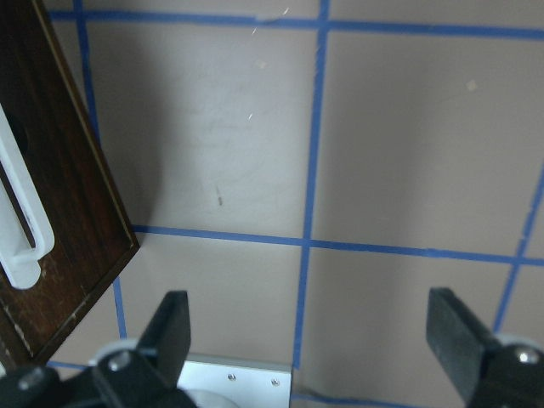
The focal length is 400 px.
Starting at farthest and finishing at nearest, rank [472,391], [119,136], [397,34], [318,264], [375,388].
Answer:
1. [375,388]
2. [318,264]
3. [119,136]
4. [397,34]
5. [472,391]

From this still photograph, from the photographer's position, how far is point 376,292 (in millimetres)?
484

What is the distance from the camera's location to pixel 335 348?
1.719 feet

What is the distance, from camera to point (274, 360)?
542 millimetres

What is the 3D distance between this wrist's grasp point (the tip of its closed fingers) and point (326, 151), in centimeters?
27.9

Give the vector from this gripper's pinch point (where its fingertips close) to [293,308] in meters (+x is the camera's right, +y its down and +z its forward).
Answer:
(0.007, 0.095, 0.345)

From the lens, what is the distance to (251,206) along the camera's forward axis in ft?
1.486

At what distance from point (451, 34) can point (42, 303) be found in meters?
0.425

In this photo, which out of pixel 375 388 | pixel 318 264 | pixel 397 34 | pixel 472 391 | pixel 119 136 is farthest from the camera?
pixel 375 388

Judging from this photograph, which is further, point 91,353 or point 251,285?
point 91,353

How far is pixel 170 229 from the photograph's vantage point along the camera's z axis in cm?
47.4

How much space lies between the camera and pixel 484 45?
367mm

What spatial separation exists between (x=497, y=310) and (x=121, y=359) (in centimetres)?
49.4

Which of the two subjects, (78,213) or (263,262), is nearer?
(78,213)

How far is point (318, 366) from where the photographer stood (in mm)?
539

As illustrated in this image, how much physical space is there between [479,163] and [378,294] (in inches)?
7.47

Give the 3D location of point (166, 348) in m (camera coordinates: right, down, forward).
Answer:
(-0.033, 0.042, 0.116)

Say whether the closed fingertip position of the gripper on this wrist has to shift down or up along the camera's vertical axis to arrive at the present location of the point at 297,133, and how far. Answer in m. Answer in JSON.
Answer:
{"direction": "up", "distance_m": 0.111}

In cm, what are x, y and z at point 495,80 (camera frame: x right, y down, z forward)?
(20.6, -11.6, 37.8)

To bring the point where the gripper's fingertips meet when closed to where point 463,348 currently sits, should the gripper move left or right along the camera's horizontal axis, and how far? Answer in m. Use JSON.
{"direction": "right", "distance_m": 0.043}

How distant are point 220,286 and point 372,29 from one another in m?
0.338

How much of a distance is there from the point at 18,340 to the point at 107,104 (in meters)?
0.240

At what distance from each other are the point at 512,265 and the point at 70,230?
0.469 metres

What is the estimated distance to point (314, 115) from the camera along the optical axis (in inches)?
15.96

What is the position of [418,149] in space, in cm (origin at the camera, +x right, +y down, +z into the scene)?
(14.4, -5.5, 41.0)

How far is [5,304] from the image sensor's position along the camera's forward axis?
28.7 centimetres
